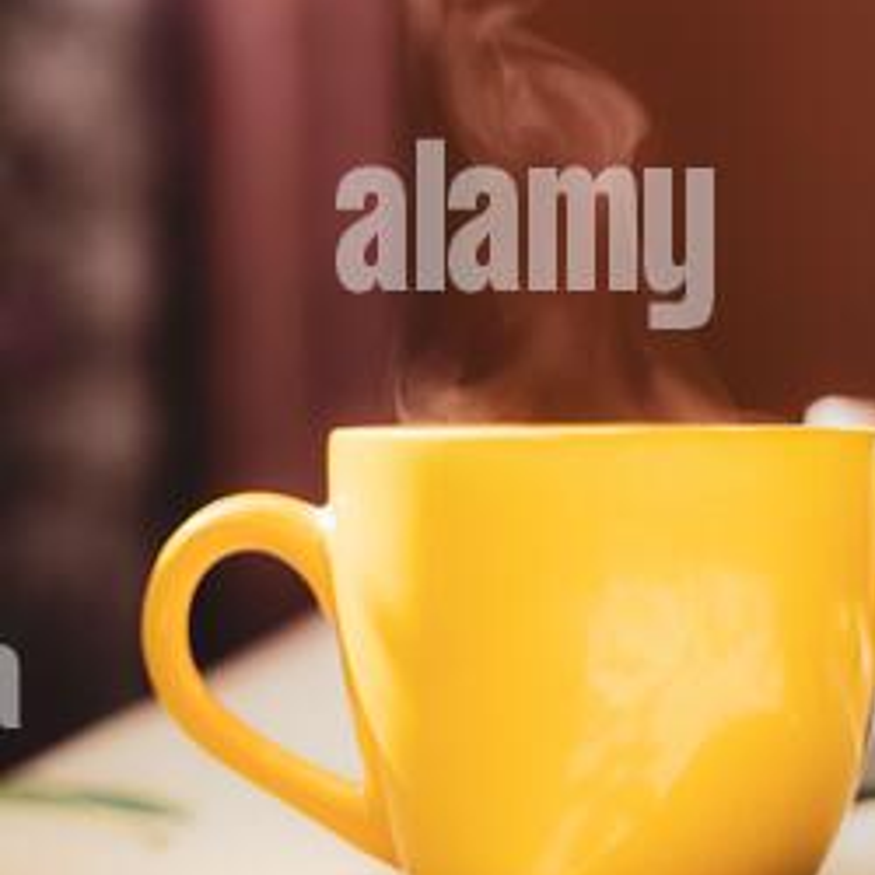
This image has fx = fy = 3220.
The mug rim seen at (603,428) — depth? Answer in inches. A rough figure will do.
21 inches
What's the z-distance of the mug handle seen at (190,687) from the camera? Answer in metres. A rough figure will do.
0.55 metres
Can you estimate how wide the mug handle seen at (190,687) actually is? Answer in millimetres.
33 millimetres
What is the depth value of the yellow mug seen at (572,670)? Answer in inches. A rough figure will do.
20 inches
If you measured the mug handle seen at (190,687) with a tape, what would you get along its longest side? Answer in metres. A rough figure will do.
0.07 metres
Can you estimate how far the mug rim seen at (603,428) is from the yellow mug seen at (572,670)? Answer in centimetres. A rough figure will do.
5 centimetres
